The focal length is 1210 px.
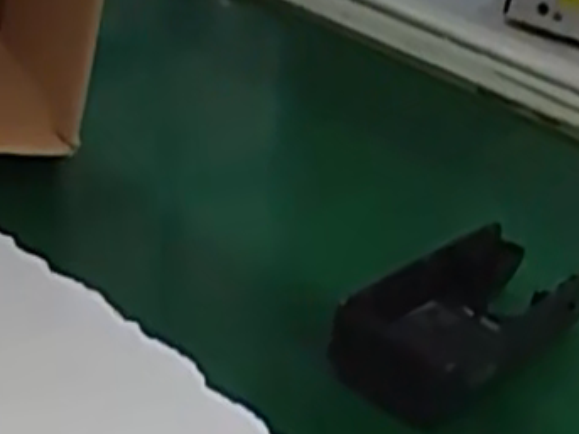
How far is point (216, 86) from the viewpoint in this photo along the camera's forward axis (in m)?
0.992

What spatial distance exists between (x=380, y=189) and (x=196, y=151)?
0.170 m

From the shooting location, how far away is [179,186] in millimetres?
1094

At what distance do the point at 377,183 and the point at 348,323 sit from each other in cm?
70.4

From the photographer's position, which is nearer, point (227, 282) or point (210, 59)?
point (210, 59)

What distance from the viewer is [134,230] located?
3.746ft

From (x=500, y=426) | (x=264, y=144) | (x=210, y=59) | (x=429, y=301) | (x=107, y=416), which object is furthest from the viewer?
(x=264, y=144)

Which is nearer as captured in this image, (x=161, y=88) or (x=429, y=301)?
(x=429, y=301)

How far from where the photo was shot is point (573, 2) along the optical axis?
2.162ft

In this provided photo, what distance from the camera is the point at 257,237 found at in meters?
1.169

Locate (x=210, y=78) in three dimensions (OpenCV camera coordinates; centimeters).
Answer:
(-6.5, -11.3, 97.9)

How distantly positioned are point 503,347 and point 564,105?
246 mm

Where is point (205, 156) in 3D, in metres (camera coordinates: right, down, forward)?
(-0.075, -0.054, 1.072)

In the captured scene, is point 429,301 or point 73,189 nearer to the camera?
point 429,301

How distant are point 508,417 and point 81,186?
0.780m

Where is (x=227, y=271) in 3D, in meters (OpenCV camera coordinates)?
(-0.060, 0.051, 1.151)

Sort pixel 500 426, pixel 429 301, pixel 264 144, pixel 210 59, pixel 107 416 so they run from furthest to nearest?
pixel 264 144 → pixel 210 59 → pixel 429 301 → pixel 500 426 → pixel 107 416

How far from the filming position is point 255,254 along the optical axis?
1.194 m

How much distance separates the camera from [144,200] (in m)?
1.111

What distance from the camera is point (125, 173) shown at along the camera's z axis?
43.12 inches

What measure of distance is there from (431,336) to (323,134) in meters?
0.641

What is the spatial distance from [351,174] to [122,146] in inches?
8.17

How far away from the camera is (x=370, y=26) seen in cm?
65.1
